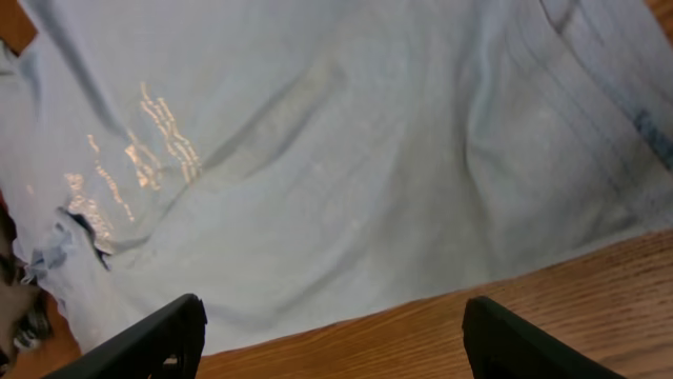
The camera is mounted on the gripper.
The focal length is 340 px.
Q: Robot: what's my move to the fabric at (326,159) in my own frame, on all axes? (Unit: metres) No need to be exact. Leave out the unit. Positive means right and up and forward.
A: [0.00, 0.00, 0.12]
